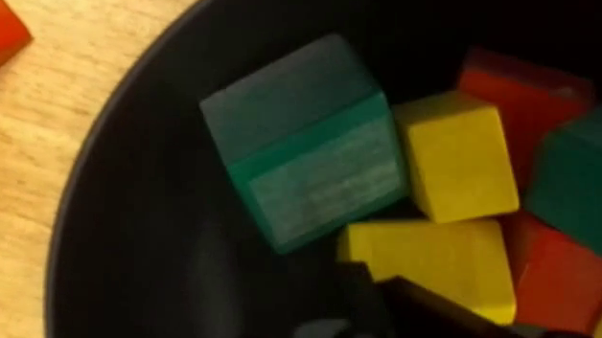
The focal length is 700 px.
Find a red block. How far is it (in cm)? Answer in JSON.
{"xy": [566, 280], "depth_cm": 17.7}
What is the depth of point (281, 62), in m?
0.167
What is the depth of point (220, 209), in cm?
19.4
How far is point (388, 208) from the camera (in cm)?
18.2
